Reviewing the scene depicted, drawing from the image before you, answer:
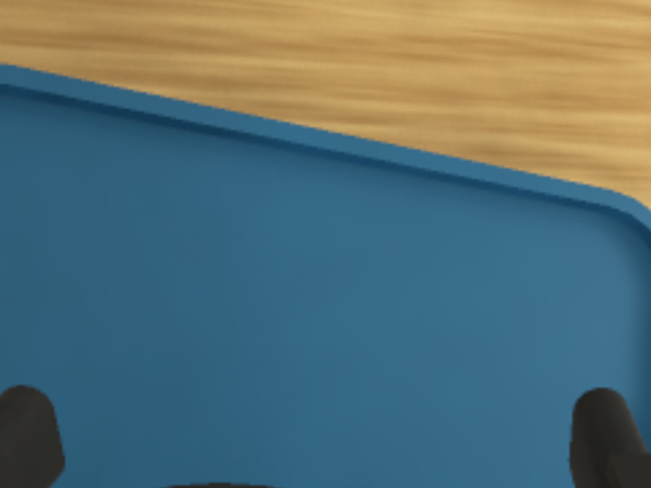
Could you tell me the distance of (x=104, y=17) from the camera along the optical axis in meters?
0.256

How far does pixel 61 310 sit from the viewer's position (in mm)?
227

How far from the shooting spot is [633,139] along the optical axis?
0.873ft

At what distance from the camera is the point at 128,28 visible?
0.841 ft

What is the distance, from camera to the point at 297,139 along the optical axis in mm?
241

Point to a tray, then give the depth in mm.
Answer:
(231, 353), 228 mm

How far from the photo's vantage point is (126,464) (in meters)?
0.216
